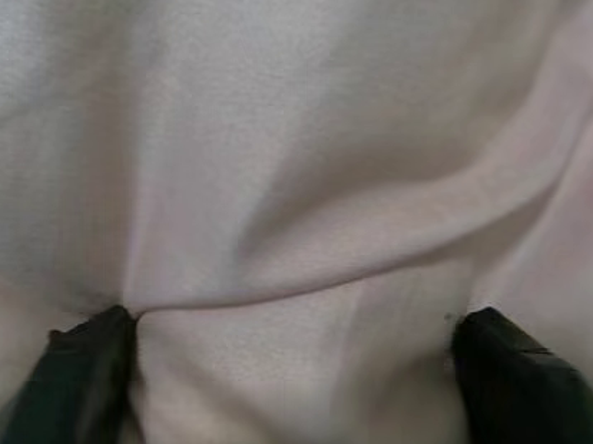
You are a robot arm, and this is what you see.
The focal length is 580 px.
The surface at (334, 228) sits 0.087 meters from the camera.
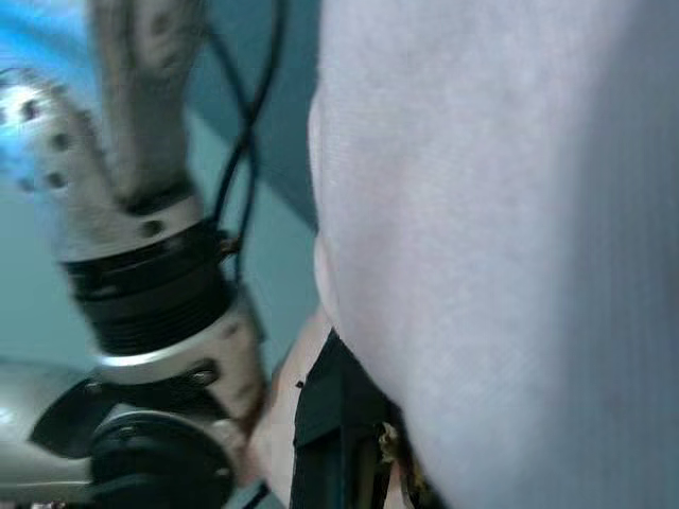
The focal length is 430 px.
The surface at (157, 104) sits 0.157 meters from the camera.
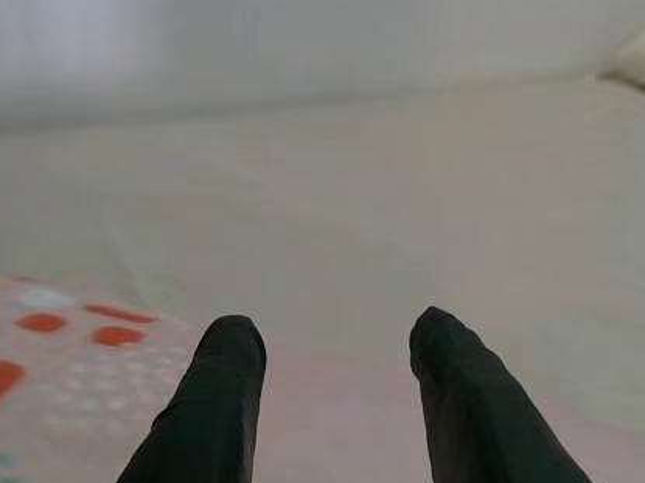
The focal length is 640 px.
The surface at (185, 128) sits 0.814 meters from the camera.
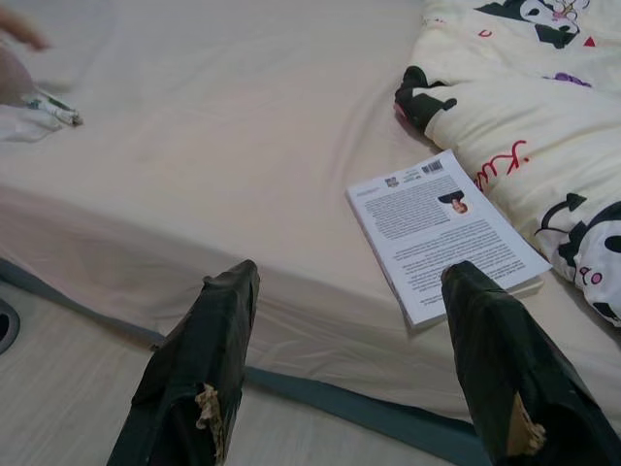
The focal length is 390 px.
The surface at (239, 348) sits 0.083 meters from the camera.
